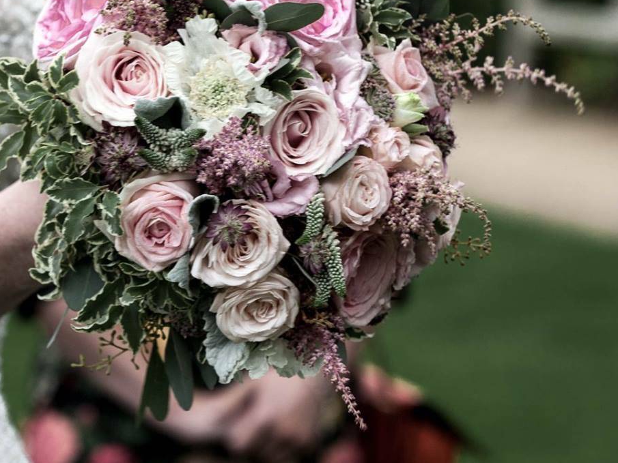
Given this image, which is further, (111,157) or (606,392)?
(606,392)

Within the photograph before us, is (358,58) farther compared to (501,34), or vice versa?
(501,34)

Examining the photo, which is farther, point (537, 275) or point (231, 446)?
point (537, 275)

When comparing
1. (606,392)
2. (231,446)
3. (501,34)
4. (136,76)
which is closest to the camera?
(136,76)

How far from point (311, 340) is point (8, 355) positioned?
17.1ft

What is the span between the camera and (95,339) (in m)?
2.83

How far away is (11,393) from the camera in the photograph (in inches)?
230

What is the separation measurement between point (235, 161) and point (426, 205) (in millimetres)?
221

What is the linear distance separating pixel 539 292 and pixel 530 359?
0.90m

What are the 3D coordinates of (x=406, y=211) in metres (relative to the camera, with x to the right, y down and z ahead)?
(0.10, -0.02, 1.43)

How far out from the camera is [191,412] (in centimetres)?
301

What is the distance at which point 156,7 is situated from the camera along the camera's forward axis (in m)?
1.40

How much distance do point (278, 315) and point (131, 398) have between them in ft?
5.43

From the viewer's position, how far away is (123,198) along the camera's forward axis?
4.50 feet

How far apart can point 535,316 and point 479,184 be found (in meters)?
2.38

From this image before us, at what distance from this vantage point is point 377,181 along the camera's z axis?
141cm

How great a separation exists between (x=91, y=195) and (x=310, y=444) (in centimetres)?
175

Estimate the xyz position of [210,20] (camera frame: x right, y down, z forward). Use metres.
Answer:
(-0.10, -0.21, 1.39)

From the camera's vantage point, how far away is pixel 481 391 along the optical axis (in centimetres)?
584

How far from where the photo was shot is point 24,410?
5.58 metres

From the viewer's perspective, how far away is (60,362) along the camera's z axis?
3.11m

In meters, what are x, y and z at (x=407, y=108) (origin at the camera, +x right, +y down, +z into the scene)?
(0.10, -0.13, 1.47)

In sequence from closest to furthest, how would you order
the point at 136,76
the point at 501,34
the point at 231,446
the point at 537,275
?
the point at 136,76
the point at 231,446
the point at 537,275
the point at 501,34
